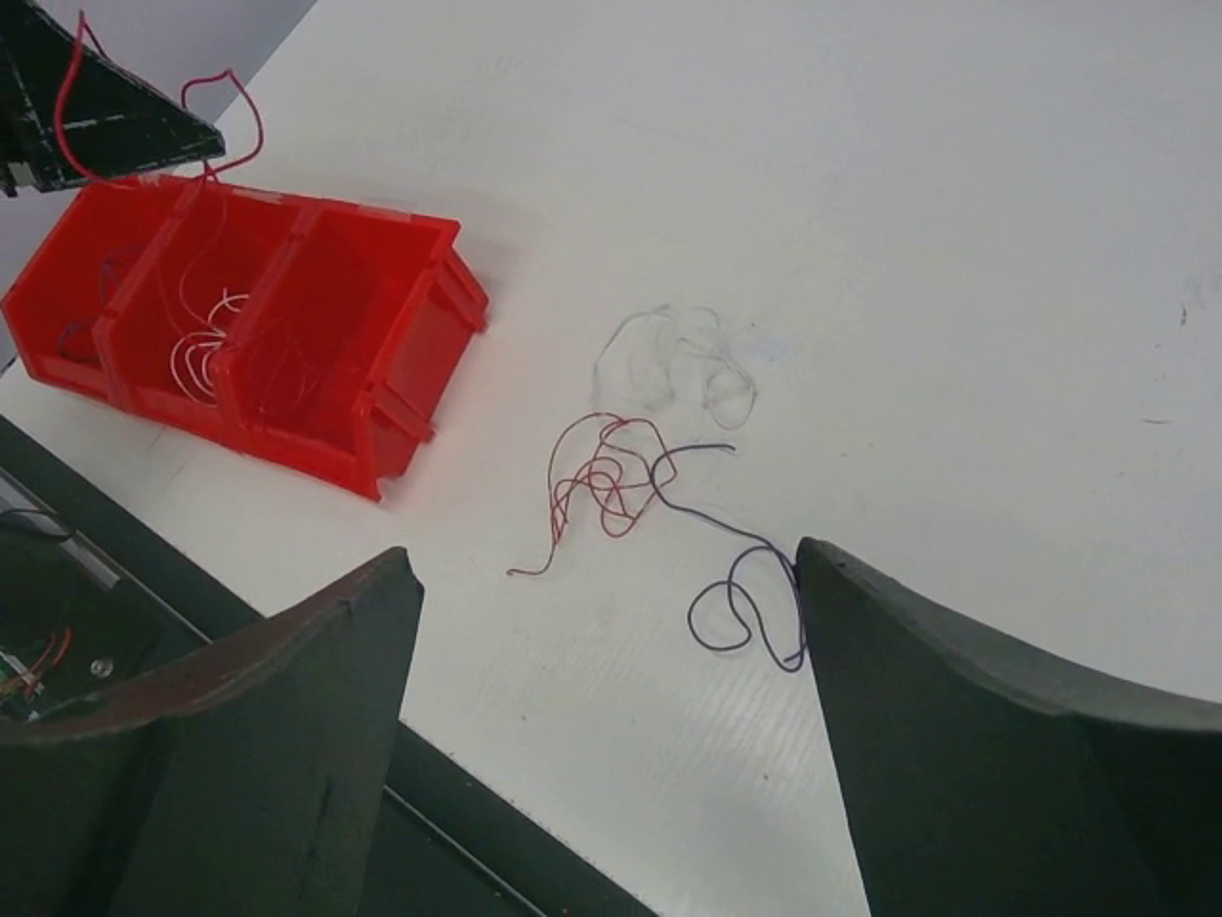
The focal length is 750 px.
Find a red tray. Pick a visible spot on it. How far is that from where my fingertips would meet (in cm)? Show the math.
Where the fingertips would meet: pixel (606, 556), depth ≈ 14.9 cm
Red tray: pixel (316, 373), depth ≈ 53.6 cm
Ahead = object depth - fingertip depth = 53.6 - 14.9 = 38.7 cm
Right of the fingertips ≈ -21.3 cm
Down from the fingertips ≈ -8.6 cm
Straight-line distance = √(ahead² + right² + down²) = √(38.7² + (-21.3)² + (-8.6)²) = 45.0 cm
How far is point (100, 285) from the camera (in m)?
0.615
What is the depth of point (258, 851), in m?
0.082
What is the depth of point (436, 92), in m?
0.648
